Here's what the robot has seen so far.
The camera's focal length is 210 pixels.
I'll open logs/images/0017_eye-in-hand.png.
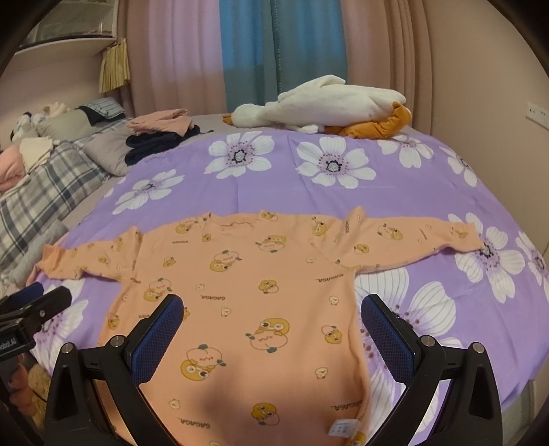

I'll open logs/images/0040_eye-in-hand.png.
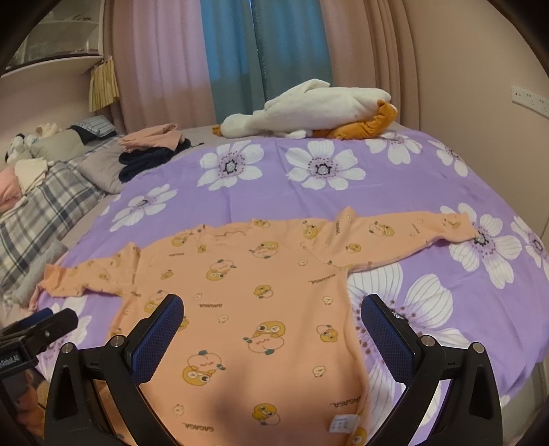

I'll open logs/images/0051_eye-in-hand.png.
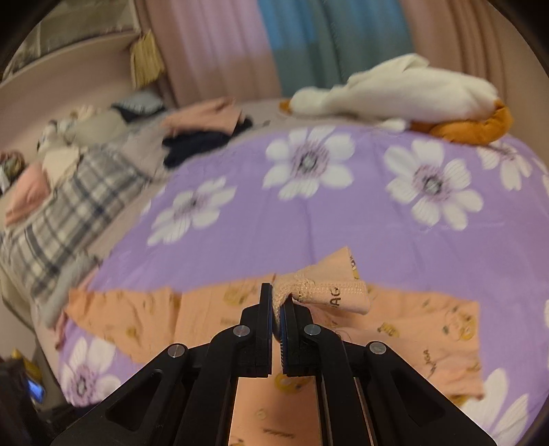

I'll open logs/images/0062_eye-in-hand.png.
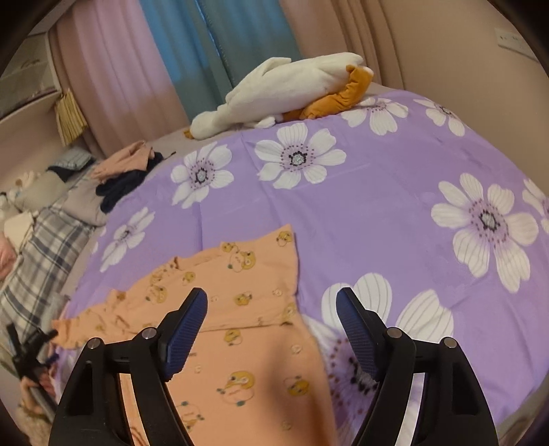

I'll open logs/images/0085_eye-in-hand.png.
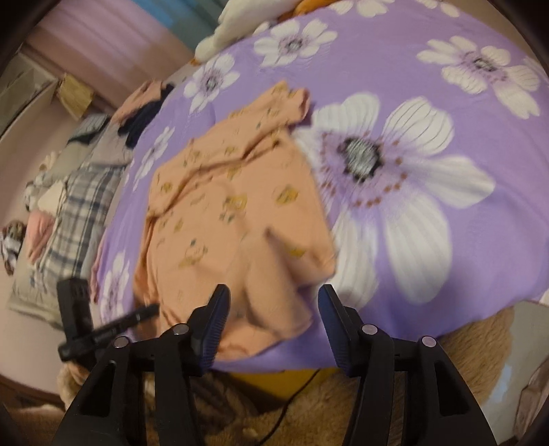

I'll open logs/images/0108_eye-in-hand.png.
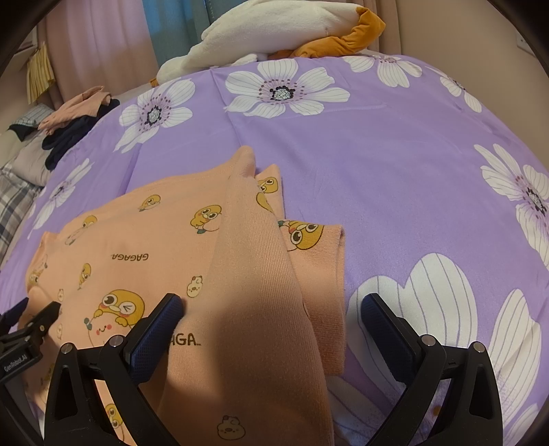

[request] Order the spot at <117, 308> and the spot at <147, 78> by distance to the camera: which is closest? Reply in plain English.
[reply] The nearer to the camera, of the spot at <117, 308> and the spot at <147, 78>, is the spot at <117, 308>.
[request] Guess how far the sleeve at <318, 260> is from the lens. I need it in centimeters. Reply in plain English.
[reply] Seen from the camera, the sleeve at <318, 260> lies at a depth of 9.4 centimeters.
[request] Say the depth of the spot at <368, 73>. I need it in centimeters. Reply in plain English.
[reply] The spot at <368, 73> sits 33.6 centimeters from the camera.
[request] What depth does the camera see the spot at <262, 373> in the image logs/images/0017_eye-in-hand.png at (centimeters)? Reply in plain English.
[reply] The range from the camera to the spot at <262, 373> in the image logs/images/0017_eye-in-hand.png is 18.0 centimeters.
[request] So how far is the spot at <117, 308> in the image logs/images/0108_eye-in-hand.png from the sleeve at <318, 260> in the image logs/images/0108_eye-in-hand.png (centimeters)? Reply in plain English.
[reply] As the crow flies, the spot at <117, 308> in the image logs/images/0108_eye-in-hand.png to the sleeve at <318, 260> in the image logs/images/0108_eye-in-hand.png is 11.7 centimeters.
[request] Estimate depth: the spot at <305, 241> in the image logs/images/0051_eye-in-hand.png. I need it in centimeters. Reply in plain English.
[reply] In camera coordinates, the spot at <305, 241> in the image logs/images/0051_eye-in-hand.png has a depth of 34.2 centimeters.
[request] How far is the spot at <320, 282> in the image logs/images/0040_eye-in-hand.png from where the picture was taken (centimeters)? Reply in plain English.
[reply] The camera is separated from the spot at <320, 282> in the image logs/images/0040_eye-in-hand.png by 27.0 centimeters.
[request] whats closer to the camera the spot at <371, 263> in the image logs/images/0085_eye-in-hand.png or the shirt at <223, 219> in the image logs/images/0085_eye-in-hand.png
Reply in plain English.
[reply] Of the spot at <371, 263> in the image logs/images/0085_eye-in-hand.png and the shirt at <223, 219> in the image logs/images/0085_eye-in-hand.png, the one in front from the camera's view is the spot at <371, 263> in the image logs/images/0085_eye-in-hand.png.
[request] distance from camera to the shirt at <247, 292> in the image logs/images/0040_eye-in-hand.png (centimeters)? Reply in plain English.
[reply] The shirt at <247, 292> in the image logs/images/0040_eye-in-hand.png sits 28.3 centimeters from the camera.
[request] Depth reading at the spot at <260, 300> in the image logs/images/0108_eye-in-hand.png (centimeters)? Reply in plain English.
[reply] Along the camera's viewing axis, the spot at <260, 300> in the image logs/images/0108_eye-in-hand.png is 7.7 centimeters out.
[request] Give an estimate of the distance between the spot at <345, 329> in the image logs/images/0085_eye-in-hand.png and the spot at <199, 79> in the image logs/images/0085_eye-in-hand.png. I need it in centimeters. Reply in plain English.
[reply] The distance from the spot at <345, 329> in the image logs/images/0085_eye-in-hand.png to the spot at <199, 79> in the image logs/images/0085_eye-in-hand.png is 79.8 centimeters.
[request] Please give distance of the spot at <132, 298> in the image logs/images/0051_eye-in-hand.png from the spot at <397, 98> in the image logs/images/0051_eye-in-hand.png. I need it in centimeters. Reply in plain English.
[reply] The straight-line distance between the spot at <132, 298> in the image logs/images/0051_eye-in-hand.png and the spot at <397, 98> in the image logs/images/0051_eye-in-hand.png is 74.9 centimeters.
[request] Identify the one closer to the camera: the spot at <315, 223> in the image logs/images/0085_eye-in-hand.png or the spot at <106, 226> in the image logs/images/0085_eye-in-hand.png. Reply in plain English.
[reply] Weighing the spot at <315, 223> in the image logs/images/0085_eye-in-hand.png against the spot at <106, 226> in the image logs/images/0085_eye-in-hand.png for camera distance, the nearer is the spot at <315, 223> in the image logs/images/0085_eye-in-hand.png.
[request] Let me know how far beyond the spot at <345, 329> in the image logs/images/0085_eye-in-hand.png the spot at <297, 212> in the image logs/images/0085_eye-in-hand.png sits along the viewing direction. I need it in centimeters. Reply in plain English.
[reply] Seen from the camera, the spot at <297, 212> in the image logs/images/0085_eye-in-hand.png lies further off than the spot at <345, 329> in the image logs/images/0085_eye-in-hand.png by about 10.5 centimeters.
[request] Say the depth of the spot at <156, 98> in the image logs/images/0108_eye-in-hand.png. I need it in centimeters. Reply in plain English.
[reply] The spot at <156, 98> in the image logs/images/0108_eye-in-hand.png is at a depth of 37.0 centimeters.
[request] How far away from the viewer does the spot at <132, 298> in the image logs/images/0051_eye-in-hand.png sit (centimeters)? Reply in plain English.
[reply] The distance between the lens and the spot at <132, 298> in the image logs/images/0051_eye-in-hand.png is 32.4 centimeters.
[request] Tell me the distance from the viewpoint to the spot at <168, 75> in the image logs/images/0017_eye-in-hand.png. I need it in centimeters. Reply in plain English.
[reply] In camera coordinates, the spot at <168, 75> in the image logs/images/0017_eye-in-hand.png has a depth of 108.6 centimeters.
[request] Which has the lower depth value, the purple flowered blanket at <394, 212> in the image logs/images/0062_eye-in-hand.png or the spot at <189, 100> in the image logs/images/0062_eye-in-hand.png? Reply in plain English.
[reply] Of the spot at <189, 100> in the image logs/images/0062_eye-in-hand.png and the purple flowered blanket at <394, 212> in the image logs/images/0062_eye-in-hand.png, the one nearer the lens is the purple flowered blanket at <394, 212> in the image logs/images/0062_eye-in-hand.png.
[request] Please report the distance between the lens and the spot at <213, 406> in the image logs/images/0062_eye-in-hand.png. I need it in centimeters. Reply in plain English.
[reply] Looking through the camera, the spot at <213, 406> in the image logs/images/0062_eye-in-hand.png is about 18.0 centimeters away.
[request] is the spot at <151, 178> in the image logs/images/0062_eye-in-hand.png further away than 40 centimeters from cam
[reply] Yep
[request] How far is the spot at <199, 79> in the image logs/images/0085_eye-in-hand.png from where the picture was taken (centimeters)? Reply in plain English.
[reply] Looking through the camera, the spot at <199, 79> in the image logs/images/0085_eye-in-hand.png is about 54.9 centimeters away.
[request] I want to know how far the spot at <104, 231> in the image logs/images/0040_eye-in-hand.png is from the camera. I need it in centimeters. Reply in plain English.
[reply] From where the picture was taken, the spot at <104, 231> in the image logs/images/0040_eye-in-hand.png is about 50.2 centimeters away.
